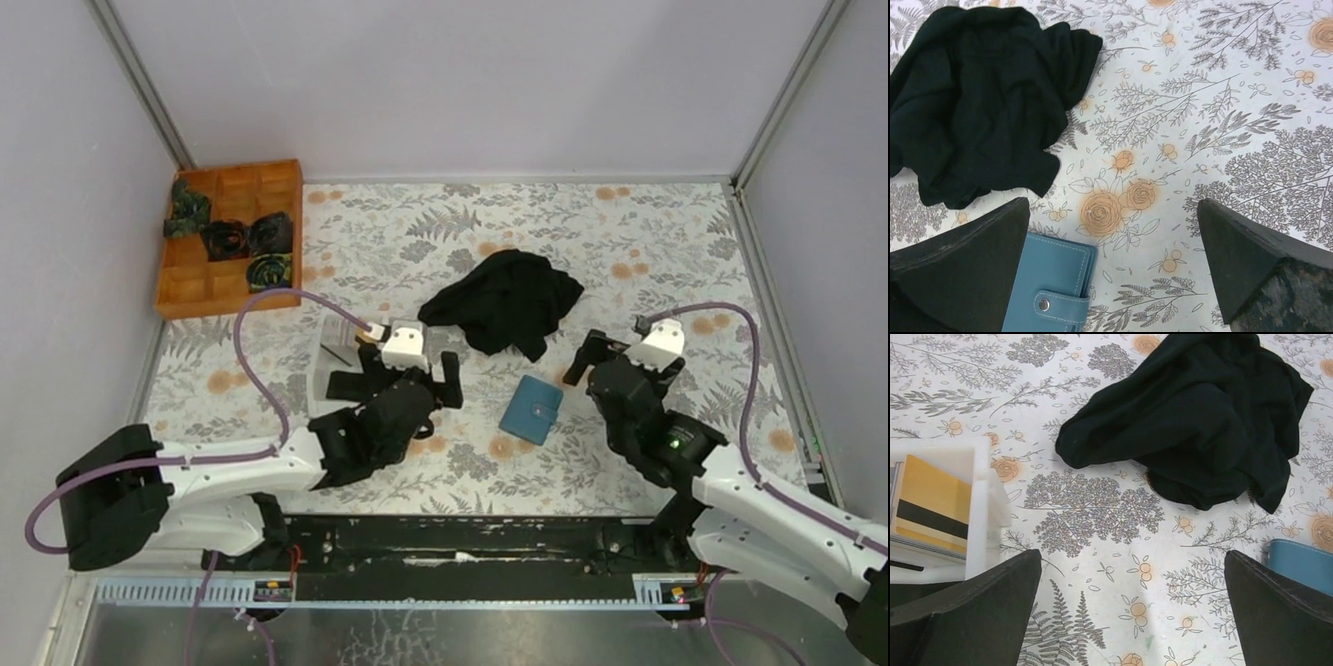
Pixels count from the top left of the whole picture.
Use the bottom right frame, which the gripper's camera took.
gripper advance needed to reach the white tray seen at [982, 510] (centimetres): 5.5
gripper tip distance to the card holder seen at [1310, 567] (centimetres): 20.7
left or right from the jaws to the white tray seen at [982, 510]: left
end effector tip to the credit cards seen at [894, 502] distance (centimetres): 16.4
